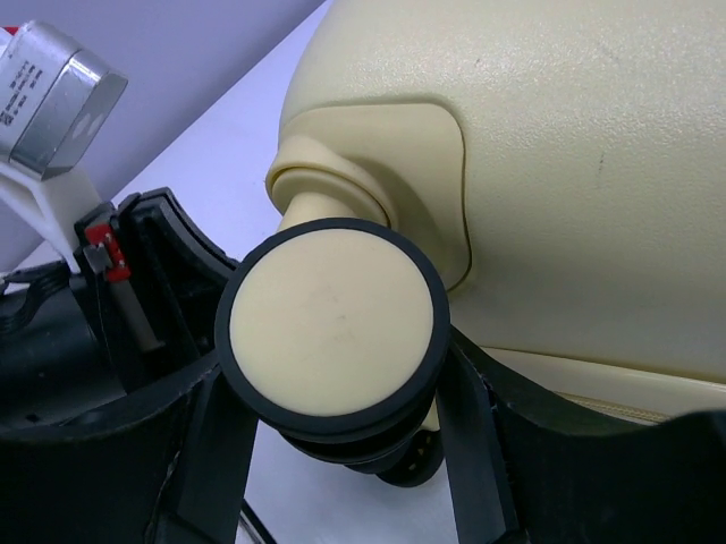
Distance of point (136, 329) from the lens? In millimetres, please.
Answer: 166 millimetres, roughly.
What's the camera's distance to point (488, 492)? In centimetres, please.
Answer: 8.0 centimetres, roughly.
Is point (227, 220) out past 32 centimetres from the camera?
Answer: yes
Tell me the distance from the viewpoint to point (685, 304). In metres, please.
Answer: I'd say 0.114 metres.
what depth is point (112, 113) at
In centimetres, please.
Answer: That's 57.2 centimetres.
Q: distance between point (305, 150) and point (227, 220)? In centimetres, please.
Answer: My estimate is 35.7 centimetres.
